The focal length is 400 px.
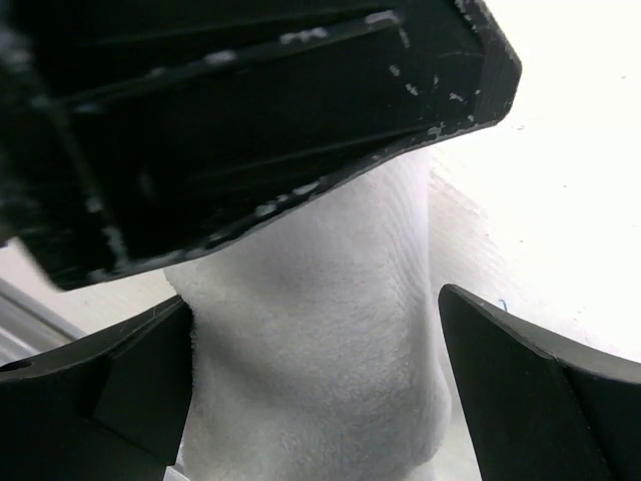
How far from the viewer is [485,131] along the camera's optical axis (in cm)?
17.2

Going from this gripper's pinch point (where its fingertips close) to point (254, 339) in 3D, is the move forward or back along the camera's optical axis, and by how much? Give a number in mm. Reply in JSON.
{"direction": "back", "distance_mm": 37}

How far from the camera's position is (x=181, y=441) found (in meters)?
0.126

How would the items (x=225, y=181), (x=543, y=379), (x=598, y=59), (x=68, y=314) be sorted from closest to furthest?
(x=225, y=181), (x=543, y=379), (x=598, y=59), (x=68, y=314)

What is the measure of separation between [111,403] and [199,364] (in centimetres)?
4.2

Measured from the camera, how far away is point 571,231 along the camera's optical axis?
17.4 cm

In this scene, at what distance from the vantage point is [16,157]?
0.128 feet

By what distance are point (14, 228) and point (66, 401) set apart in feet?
0.132

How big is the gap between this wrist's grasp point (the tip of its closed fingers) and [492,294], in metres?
0.086

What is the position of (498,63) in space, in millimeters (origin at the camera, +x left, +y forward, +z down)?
(-31, 72, -34)

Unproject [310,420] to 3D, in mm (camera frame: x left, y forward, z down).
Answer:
(5, 120, 53)

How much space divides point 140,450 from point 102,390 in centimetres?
2.6

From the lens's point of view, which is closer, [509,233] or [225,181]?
[225,181]

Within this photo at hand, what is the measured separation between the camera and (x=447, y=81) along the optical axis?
0.069m

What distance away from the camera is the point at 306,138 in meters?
0.063

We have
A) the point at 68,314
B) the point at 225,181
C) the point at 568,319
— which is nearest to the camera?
the point at 225,181

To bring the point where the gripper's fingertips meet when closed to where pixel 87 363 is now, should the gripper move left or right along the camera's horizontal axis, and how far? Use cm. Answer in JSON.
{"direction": "left", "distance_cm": 4.5}

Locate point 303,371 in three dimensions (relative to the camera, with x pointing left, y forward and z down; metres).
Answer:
(0.007, 0.115, 0.036)

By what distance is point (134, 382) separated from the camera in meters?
0.092

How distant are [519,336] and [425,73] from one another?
0.064 m

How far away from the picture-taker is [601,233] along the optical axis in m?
0.172

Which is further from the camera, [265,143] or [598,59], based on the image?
[598,59]

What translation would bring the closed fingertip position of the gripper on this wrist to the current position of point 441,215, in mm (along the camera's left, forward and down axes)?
(-53, 32, -32)

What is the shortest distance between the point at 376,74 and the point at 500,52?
0.086 ft

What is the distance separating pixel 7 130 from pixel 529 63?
0.184 meters

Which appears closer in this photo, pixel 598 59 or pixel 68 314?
pixel 598 59

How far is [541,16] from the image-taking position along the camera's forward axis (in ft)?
0.528
